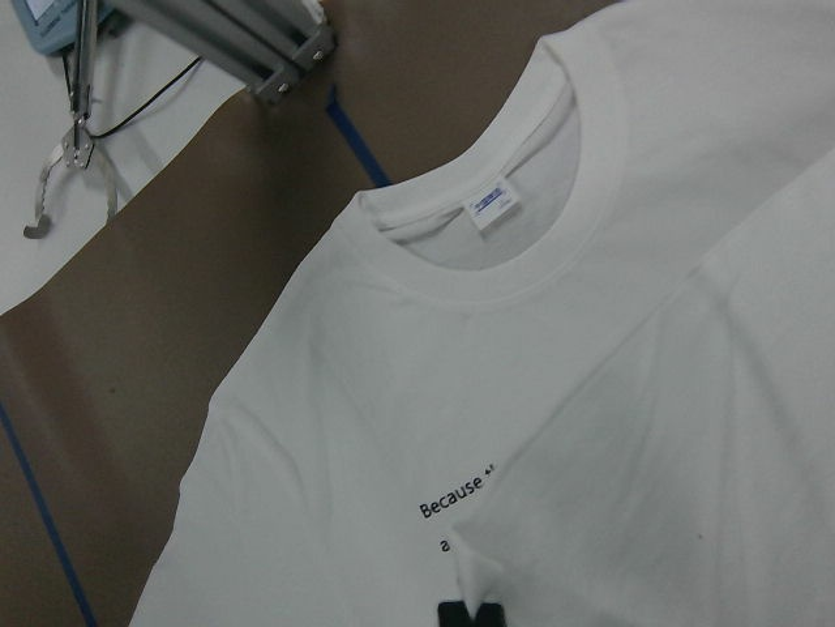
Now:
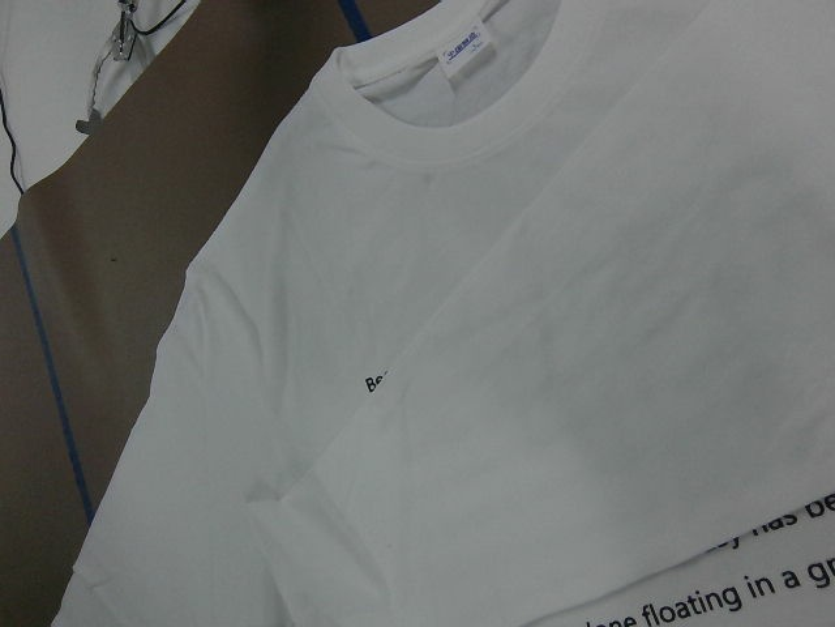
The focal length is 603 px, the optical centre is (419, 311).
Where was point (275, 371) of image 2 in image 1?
[318, 502]
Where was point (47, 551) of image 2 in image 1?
out of view
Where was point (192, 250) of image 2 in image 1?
[209, 382]
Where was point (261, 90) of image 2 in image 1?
[277, 226]
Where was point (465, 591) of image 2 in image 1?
out of view
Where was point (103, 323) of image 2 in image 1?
[105, 458]
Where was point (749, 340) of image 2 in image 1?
out of view
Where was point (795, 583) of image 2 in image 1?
out of view
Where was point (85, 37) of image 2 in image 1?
[25, 138]
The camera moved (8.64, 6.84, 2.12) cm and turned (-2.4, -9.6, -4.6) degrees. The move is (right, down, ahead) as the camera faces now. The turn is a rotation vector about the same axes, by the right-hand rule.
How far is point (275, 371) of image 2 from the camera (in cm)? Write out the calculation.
Match in image 1: (318, 502)
Lens distortion: small
Without the rotation = (318, 502) rotated by (2.4, 9.6, 4.6) degrees = (407, 467)
Shift in x = 407 - 275 = 132 px
Pixels from centre = 407 - 419 = -12 px
Depth = (focal length · move right - pixels from centre · move ahead) / shift = (603 · 8.64 - (-12) · 2.12) / 132 = (5209.92 - (-25.44)) / 132 = 5235.36 / 132 = 39.7 cm
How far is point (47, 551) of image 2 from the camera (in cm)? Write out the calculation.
Match in image 1: out of view, so can't triangulate
Depth ≈ 52.2 cm
